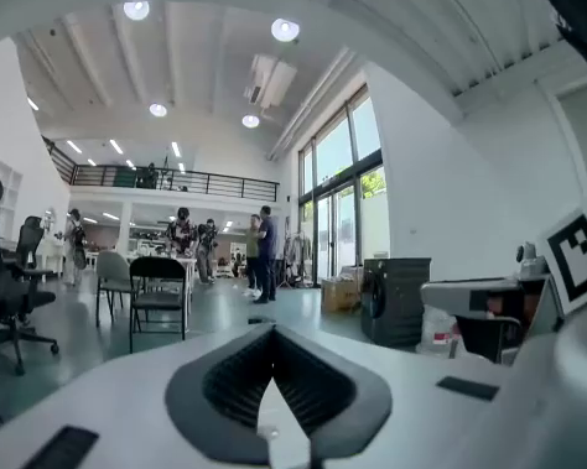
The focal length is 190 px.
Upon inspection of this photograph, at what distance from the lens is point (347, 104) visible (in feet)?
12.450

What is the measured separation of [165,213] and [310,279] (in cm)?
493.3

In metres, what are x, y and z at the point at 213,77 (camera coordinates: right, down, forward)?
(-2.062, -4.346, 3.960)

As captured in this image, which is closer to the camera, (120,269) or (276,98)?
(120,269)

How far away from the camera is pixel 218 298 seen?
298.2 cm

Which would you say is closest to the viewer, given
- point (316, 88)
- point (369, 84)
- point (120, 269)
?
point (120, 269)

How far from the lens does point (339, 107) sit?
405.1cm

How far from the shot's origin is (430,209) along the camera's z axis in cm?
202.7

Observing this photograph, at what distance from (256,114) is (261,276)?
5.267m

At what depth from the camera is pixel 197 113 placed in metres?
5.248

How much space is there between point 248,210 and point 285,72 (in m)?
4.049

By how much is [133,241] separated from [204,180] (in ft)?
9.778

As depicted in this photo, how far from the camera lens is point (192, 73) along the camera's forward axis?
3.723m

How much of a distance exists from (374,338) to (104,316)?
288.5cm

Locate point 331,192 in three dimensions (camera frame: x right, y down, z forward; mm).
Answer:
(891, -984, 4343)

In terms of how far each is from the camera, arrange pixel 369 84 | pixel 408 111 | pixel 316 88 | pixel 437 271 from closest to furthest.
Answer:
pixel 437 271
pixel 408 111
pixel 369 84
pixel 316 88

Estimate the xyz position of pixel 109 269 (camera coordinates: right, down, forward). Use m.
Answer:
(-1.603, 0.309, 1.188)

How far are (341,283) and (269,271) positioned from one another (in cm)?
115.8

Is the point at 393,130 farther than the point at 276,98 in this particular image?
No

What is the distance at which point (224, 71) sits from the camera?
3778 millimetres

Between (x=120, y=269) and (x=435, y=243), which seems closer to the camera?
(x=120, y=269)

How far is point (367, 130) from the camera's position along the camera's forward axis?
3385mm

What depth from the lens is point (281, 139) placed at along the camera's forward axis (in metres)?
5.557
